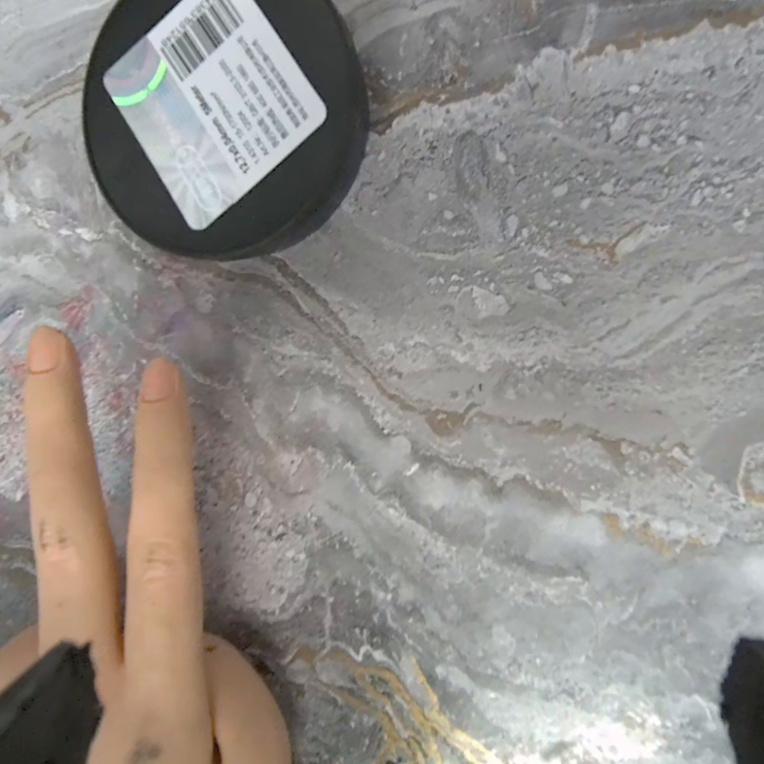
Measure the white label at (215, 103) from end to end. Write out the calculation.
Actual size ≈ 5.4 cm
Edge pixels: (158, 23), (265, 174)
Apparent size = √((265 - 158)² + (174 - 23)²) = 185 px
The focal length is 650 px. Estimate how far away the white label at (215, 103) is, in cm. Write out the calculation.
Distance = focal length × actual size / apparent size = 650 × 5.4 / 185 = 19.0 cm
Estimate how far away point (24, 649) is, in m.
0.173
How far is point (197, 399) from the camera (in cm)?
20.5
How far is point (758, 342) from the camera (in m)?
0.171
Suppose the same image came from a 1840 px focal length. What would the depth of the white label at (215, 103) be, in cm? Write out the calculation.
Distance = focal length × actual size / apparent size = 1840 × 5.4 / 185 = 53.7 cm
